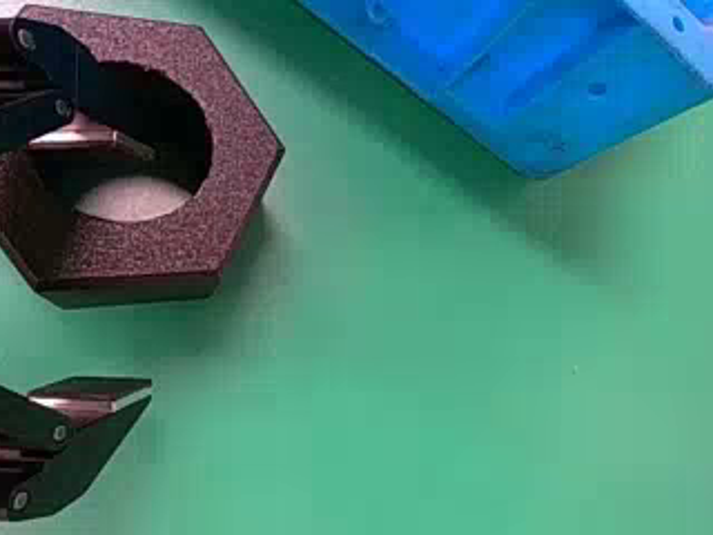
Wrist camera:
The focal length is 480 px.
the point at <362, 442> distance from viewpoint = 20 centimetres
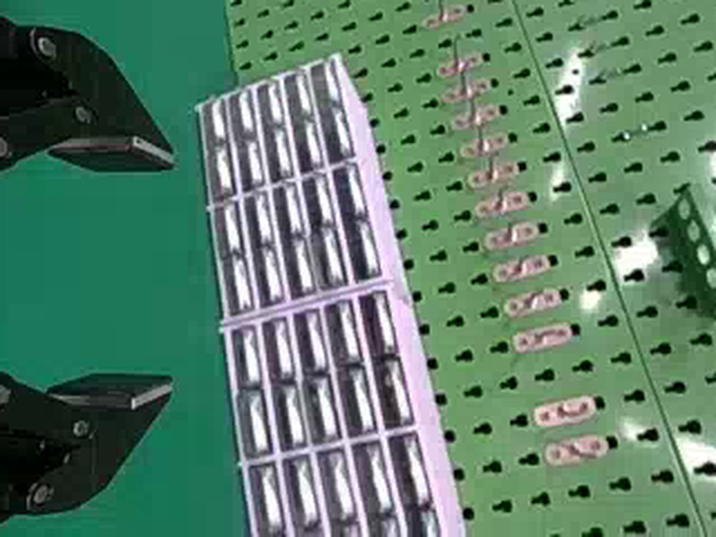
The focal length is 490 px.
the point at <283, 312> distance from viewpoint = 59 centimetres
